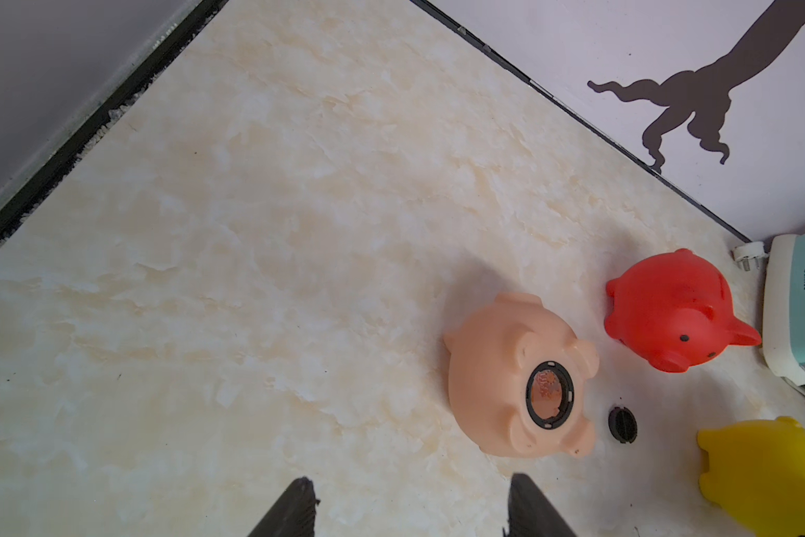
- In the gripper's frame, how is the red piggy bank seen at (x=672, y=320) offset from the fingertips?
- The hand-frame displacement from the fingertips to the red piggy bank seen at (x=672, y=320) is 25.6 cm to the right, 8.1 cm down and 23.1 cm forward.
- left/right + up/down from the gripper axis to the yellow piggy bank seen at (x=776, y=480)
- It's 35.5 cm to the right and 21.0 cm down in the gripper's frame.
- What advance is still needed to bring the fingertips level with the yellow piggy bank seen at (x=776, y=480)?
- 16.4 cm along the approach axis.
